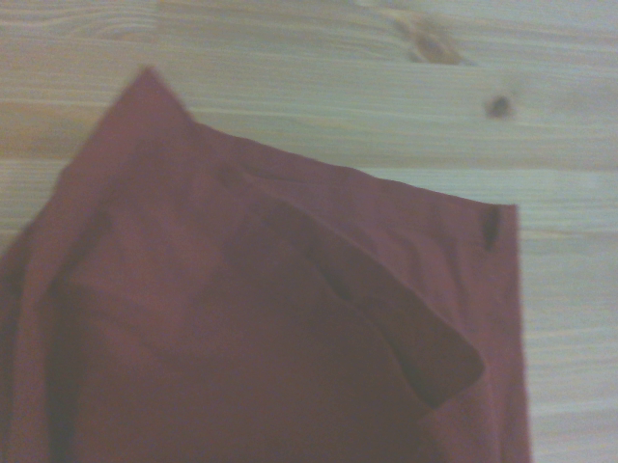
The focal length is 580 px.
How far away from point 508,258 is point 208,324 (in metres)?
0.185

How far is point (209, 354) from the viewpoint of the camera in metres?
0.300

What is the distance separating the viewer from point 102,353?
282 mm

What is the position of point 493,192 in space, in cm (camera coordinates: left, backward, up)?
(-11.8, -36.9, 2.9)

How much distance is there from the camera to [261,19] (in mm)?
377

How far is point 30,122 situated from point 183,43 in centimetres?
10.1

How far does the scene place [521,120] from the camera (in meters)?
0.398

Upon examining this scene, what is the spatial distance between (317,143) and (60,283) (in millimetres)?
164

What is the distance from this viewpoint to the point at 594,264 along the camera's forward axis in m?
0.368

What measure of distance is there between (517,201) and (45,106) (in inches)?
11.16

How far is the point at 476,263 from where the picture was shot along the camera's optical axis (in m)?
0.355

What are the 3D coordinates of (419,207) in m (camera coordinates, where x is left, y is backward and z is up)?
(-0.069, -0.356, 0.019)

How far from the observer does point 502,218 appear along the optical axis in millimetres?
367

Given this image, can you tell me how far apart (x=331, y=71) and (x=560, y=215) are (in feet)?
0.565

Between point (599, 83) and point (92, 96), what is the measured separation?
349 mm

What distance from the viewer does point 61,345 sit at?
0.280 metres

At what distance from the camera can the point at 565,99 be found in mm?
415

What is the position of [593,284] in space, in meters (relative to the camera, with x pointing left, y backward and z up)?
(-0.177, -0.363, -0.028)
